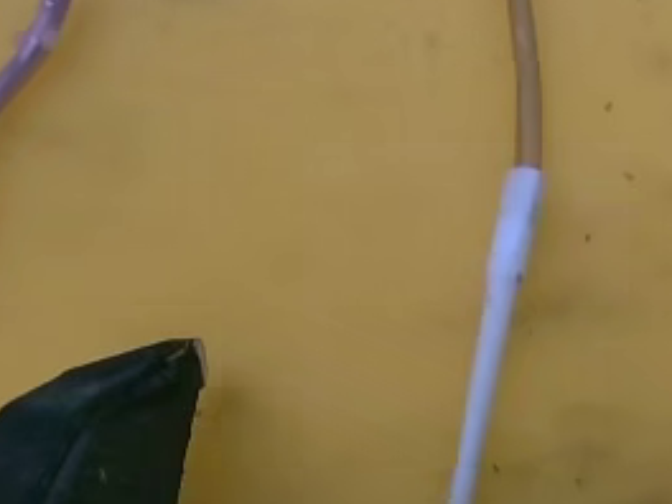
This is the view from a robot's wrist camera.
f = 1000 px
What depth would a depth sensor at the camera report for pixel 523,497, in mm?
~100 millimetres
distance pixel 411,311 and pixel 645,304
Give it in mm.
~27 millimetres
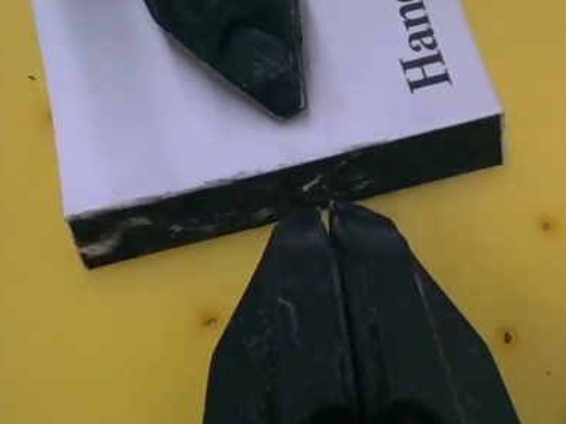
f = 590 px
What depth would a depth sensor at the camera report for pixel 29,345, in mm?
~107 millimetres
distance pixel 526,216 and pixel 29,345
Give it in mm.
~94 millimetres
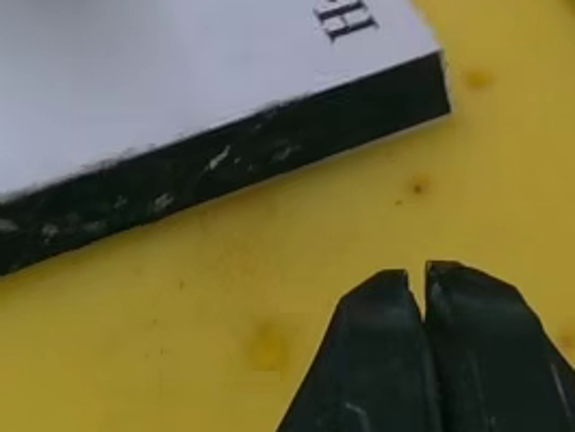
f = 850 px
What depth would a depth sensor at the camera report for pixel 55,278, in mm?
~130 millimetres
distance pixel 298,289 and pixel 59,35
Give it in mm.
~59 millimetres
